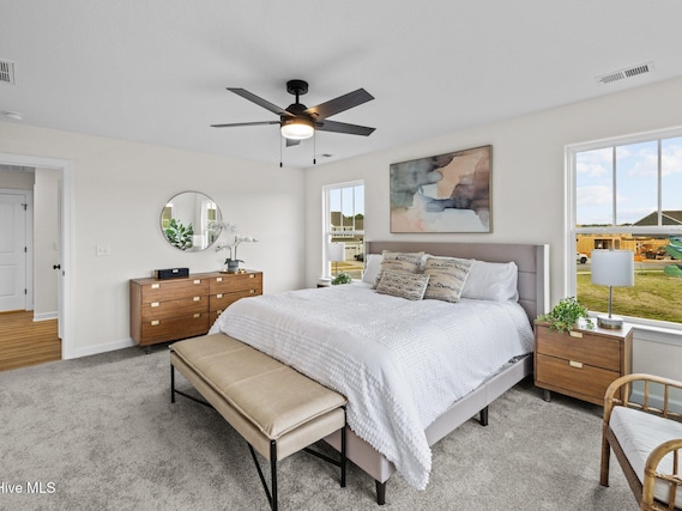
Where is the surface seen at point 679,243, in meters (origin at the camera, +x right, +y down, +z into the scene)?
(1.86, -0.07, 2.01)

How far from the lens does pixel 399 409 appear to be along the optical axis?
178cm

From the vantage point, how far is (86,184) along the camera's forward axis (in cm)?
387

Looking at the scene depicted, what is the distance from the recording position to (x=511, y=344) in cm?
287

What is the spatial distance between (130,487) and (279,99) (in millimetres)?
2828

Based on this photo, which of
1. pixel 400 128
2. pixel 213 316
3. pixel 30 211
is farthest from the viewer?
pixel 30 211

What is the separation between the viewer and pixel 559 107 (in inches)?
127

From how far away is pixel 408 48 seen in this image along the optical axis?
2.20 m

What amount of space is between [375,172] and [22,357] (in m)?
4.74

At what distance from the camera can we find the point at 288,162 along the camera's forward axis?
5.33m

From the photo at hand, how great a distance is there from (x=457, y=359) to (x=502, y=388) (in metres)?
0.73

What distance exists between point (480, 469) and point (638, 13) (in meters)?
2.62

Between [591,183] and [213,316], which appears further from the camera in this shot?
[213,316]

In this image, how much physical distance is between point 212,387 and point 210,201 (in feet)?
10.8

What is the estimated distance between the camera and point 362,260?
17.4ft

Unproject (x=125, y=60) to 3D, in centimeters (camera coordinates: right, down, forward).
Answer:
(-142, -128, 226)

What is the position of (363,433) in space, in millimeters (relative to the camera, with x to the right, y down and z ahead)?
(115, 924, 1827)

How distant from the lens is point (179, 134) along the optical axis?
3.88 metres

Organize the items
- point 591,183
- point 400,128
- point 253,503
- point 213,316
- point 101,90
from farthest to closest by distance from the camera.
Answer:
1. point 213,316
2. point 400,128
3. point 591,183
4. point 101,90
5. point 253,503

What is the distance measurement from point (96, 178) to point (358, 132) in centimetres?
319

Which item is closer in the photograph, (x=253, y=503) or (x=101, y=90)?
(x=253, y=503)

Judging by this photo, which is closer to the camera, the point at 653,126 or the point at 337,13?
the point at 337,13

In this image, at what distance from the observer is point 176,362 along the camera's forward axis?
2.69 metres
